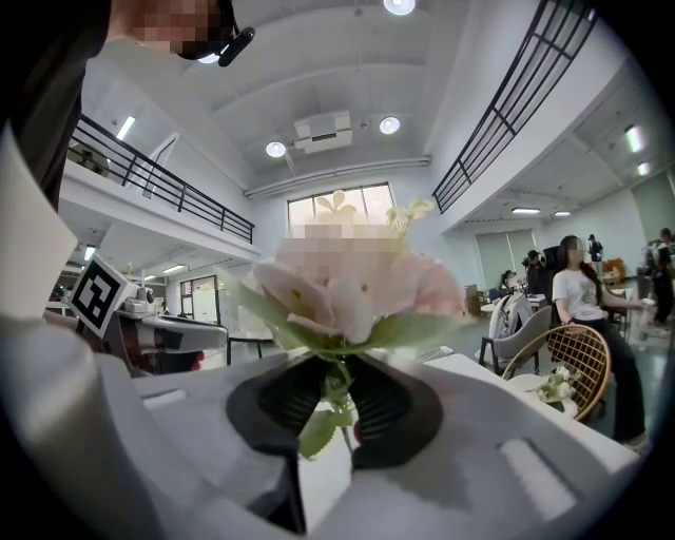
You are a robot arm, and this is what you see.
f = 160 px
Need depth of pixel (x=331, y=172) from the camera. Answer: ~4.708 meters
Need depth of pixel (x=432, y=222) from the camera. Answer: ~4.432 meters
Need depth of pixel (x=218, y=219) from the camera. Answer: ~3.796 meters
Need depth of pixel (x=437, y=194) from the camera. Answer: ~4.340 meters
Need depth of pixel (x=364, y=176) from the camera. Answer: ~5.035 meters
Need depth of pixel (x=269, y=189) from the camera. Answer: ~4.954 meters
